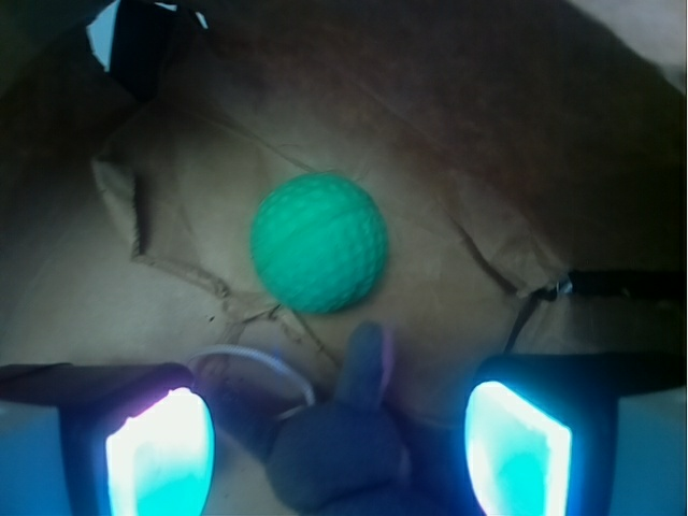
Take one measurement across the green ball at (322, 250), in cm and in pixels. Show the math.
Actual size ≈ 3.8 cm
Edge pixels: (288, 182), (349, 304)
Size in the image = √((349 - 288)² + (304 - 182)²) = 136 px
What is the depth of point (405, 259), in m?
0.125
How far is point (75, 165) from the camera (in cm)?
11.8
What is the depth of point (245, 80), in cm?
11.8
